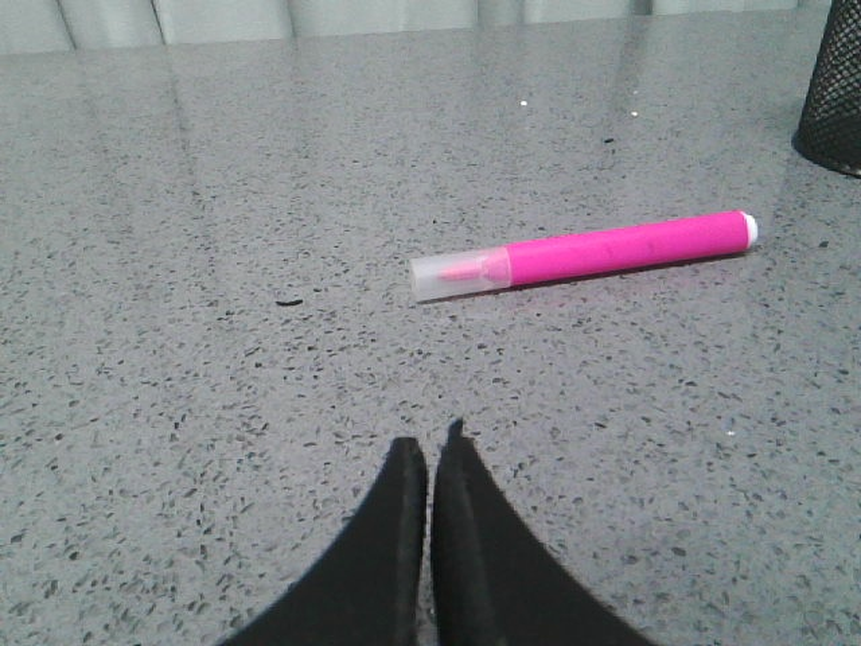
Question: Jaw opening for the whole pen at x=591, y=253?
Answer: 1.5 cm

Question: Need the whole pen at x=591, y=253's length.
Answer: 12.9 cm

